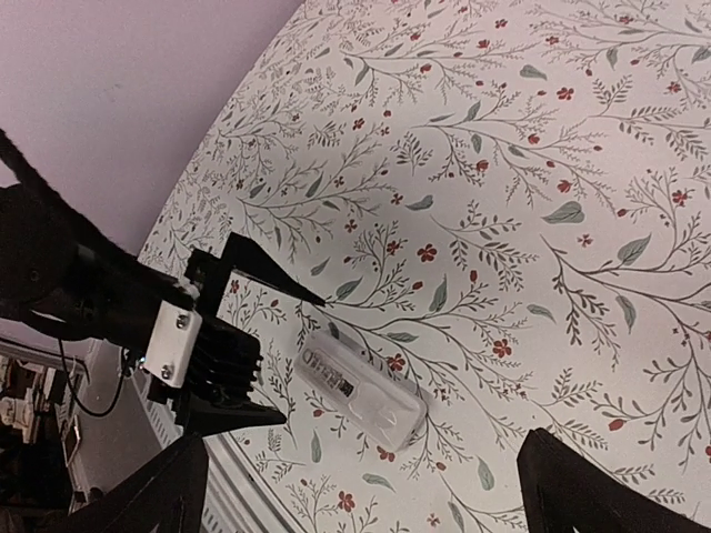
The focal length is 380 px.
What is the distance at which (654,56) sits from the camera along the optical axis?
0.242 m

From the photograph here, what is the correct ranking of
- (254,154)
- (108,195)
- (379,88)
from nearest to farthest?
(379,88)
(254,154)
(108,195)

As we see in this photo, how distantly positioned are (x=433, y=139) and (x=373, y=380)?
0.768ft

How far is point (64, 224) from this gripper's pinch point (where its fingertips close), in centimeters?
15.6

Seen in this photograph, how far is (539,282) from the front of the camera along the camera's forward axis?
0.258 m

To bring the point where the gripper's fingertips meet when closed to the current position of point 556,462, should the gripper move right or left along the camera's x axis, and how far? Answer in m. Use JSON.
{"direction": "right", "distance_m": 0.045}

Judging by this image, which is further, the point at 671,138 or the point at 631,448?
the point at 671,138

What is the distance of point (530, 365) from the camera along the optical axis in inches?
9.56

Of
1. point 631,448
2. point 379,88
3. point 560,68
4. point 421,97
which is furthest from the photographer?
point 379,88

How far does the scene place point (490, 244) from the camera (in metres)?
0.291

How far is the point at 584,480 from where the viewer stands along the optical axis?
6.1 cm

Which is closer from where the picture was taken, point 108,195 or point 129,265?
point 129,265

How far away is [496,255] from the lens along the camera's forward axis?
0.285 metres

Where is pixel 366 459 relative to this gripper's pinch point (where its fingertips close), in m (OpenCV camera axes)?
(0.006, 0.109, 0.195)

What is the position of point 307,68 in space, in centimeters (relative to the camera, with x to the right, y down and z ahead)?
(-8.0, -31.3, 54.7)

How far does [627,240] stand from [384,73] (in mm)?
344

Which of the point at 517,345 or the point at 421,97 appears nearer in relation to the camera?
the point at 517,345

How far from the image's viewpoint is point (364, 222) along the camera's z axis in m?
0.372

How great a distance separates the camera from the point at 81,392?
0.691 m

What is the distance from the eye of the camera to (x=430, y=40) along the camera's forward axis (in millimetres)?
411

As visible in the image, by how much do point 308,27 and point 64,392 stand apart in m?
1.014

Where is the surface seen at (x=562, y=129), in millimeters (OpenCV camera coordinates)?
(177, -117, 281)

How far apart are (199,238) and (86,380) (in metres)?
0.506

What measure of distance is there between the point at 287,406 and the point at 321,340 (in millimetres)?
84

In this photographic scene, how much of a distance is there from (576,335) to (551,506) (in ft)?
0.611

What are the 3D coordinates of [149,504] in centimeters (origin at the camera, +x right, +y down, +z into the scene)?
(-4.6, 5.3, 6.3)

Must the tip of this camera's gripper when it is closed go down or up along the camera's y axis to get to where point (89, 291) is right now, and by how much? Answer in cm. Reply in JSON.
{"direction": "up", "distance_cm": 3.7}
